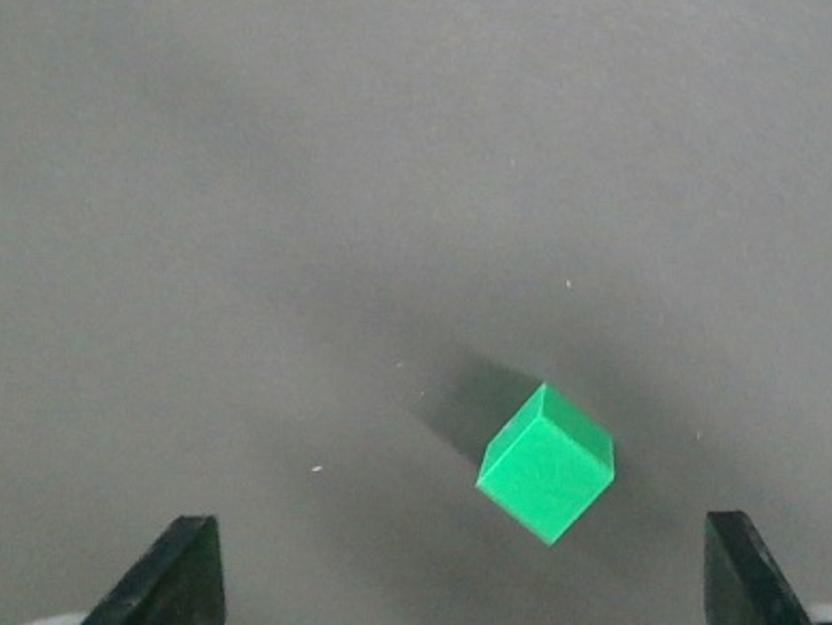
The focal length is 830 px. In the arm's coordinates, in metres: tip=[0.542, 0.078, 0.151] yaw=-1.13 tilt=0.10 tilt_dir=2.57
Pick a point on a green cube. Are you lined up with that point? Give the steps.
Green cube: at (550, 461)
Spot straight below the gripper: (524, 364)
Error right in the image ≈ 0.012 m
Error up in the image ≈ -0.024 m
Image right, in the arm's axes = (cos(yaw), sin(yaw)) = (cos(-1.13), sin(-1.13)) = (0.427, -0.904)
Image up, in the arm's axes = (-sin(yaw), cos(yaw)) = (0.904, 0.427)
Move = error right × image right + error up × image up = 0.012 × (0.427, -0.904) + (-0.024) × (0.904, 0.427) = (-0.017, -0.021) m
New position = tip + move = (0.542, 0.078) + (-0.017, -0.021) = (0.525, 0.057) m
Distance to move = √((-0.017)² + (-0.021)²) = 0.027 m
Lined up (within 0.02 m)? 0.027 ≥ 0.02, so no
